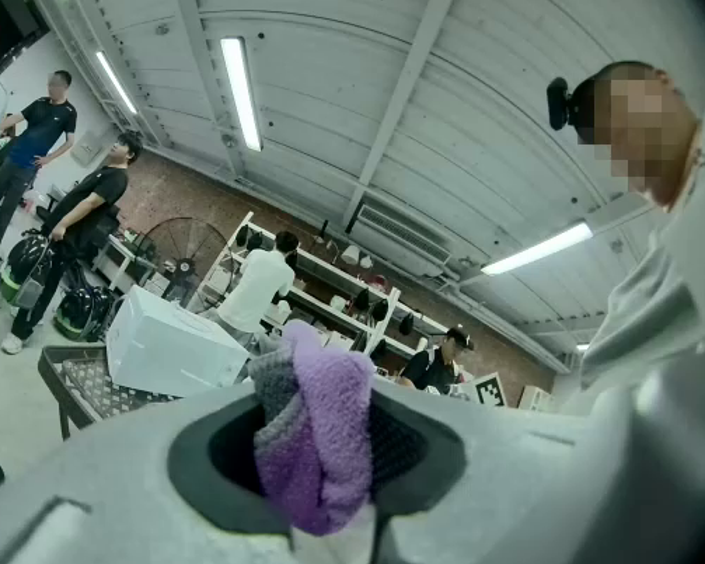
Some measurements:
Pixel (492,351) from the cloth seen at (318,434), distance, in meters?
It comes to 4.39 m.
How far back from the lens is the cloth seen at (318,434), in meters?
Looks like 0.06 m.
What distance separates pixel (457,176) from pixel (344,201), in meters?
Close to 1.54 m.
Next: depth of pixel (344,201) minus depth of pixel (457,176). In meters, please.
The gap is 1.03 m.
